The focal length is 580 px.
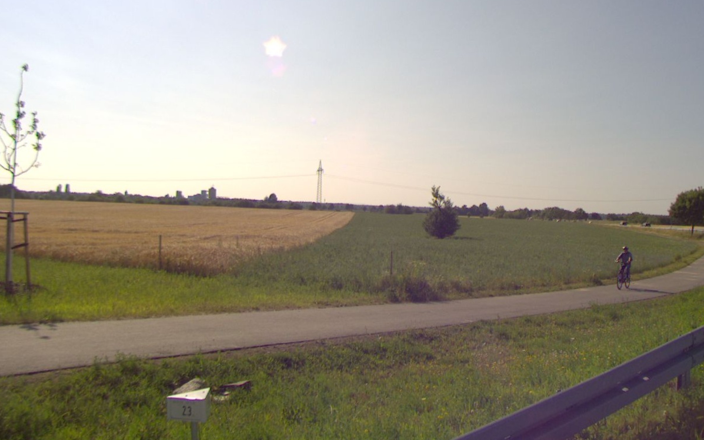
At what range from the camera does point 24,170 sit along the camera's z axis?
45.6 ft

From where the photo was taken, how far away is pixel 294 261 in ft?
73.0

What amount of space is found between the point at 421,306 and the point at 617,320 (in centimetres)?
488

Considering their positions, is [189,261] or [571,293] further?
[571,293]

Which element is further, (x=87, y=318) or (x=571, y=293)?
(x=571, y=293)

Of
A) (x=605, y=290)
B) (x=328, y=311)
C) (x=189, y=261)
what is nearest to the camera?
(x=328, y=311)

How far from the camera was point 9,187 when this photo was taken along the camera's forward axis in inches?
534

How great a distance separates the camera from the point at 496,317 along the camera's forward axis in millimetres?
12448

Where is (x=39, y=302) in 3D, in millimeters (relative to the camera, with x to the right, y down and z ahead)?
(-6292, 1597, 12116)

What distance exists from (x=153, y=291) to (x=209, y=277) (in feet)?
12.2

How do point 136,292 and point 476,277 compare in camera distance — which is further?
point 476,277

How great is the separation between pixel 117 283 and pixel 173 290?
171 centimetres

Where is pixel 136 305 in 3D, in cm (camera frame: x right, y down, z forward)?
(-434, 167, 1204)

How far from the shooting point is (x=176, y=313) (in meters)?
11.3

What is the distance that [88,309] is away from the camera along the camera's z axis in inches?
431

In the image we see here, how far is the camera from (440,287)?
1775 centimetres

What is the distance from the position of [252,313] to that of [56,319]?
3447 millimetres

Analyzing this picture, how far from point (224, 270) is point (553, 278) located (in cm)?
1368

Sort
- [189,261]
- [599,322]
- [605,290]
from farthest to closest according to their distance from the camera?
1. [605,290]
2. [189,261]
3. [599,322]

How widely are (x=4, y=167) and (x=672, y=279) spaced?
95.2 ft

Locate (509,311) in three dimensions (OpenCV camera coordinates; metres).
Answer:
(3.88, 2.16, 14.21)

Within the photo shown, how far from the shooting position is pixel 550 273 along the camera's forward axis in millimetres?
24284

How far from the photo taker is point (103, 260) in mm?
20516
